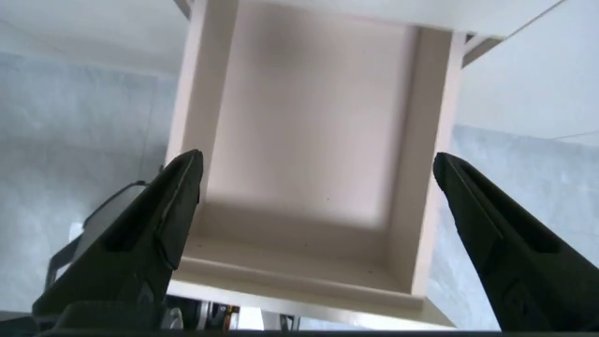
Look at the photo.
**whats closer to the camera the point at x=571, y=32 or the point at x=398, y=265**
The point at x=571, y=32 is nearer the lens.

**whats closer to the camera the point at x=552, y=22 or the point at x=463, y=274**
The point at x=552, y=22 is nearer the lens.

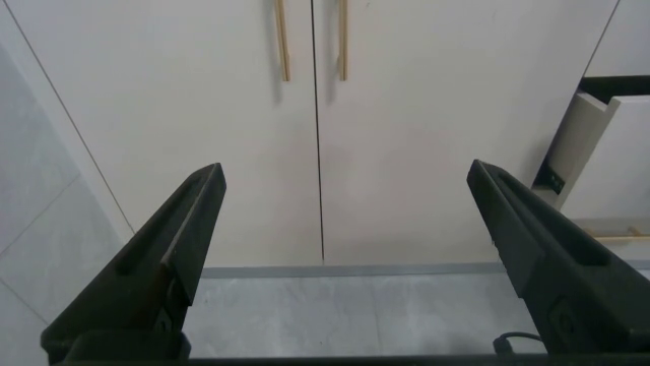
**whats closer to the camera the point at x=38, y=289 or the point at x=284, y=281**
The point at x=38, y=289 is nearer the lens.

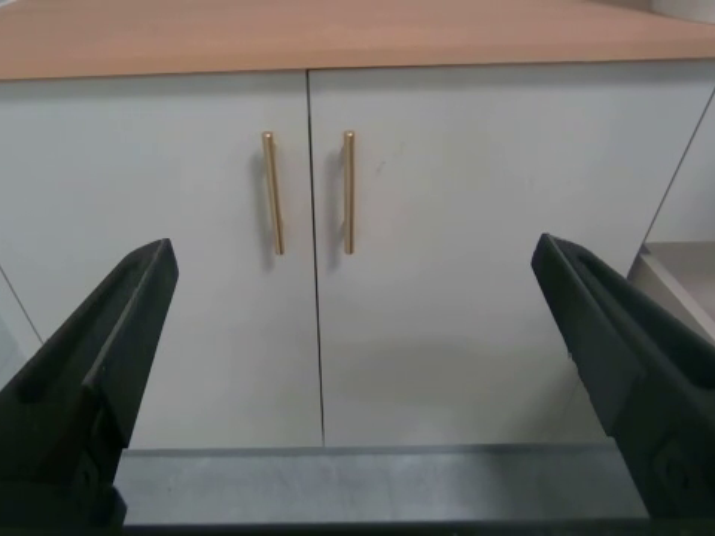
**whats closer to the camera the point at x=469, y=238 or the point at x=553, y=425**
The point at x=469, y=238 is nearer the lens.

